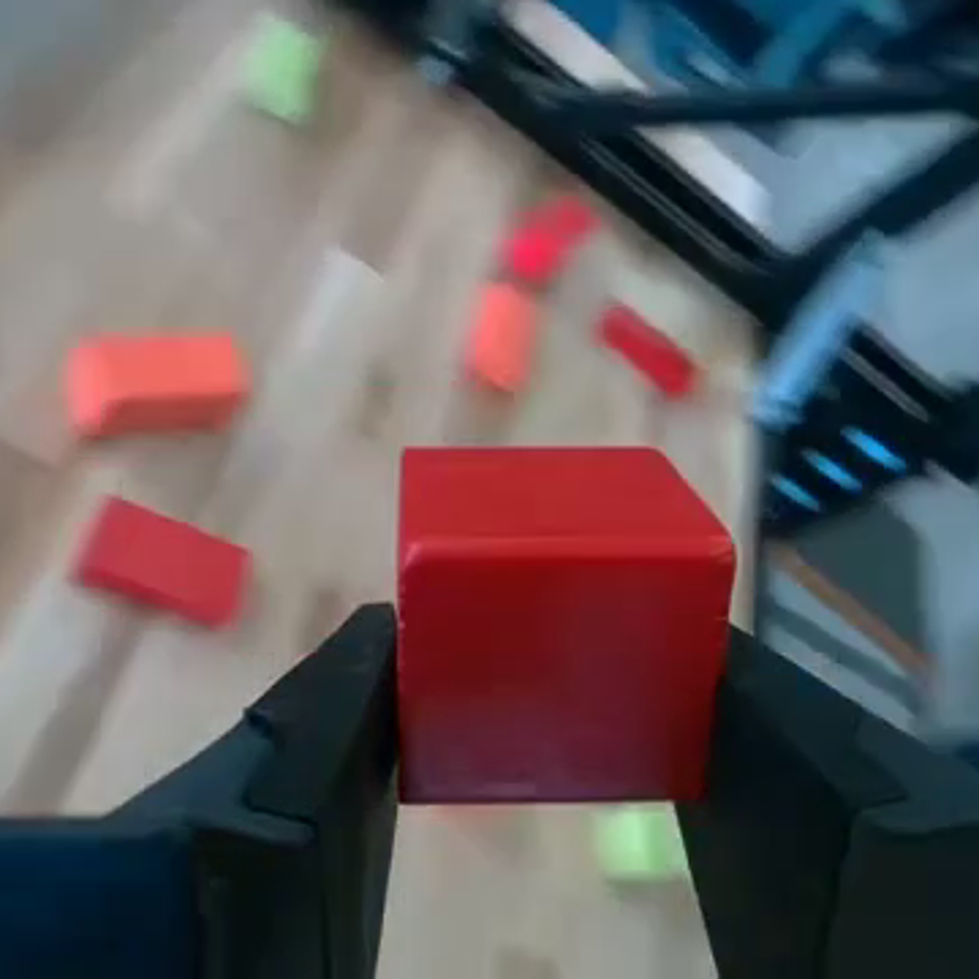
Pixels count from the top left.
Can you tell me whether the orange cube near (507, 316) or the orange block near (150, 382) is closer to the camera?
The orange block
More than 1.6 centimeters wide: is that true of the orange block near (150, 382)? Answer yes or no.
Yes
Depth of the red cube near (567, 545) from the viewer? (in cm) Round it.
Approx. 8 centimeters
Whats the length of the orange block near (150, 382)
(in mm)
Approx. 70 millimeters
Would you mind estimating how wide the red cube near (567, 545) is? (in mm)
Approx. 31 millimeters
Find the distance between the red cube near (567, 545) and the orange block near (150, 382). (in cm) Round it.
Approx. 29 centimeters
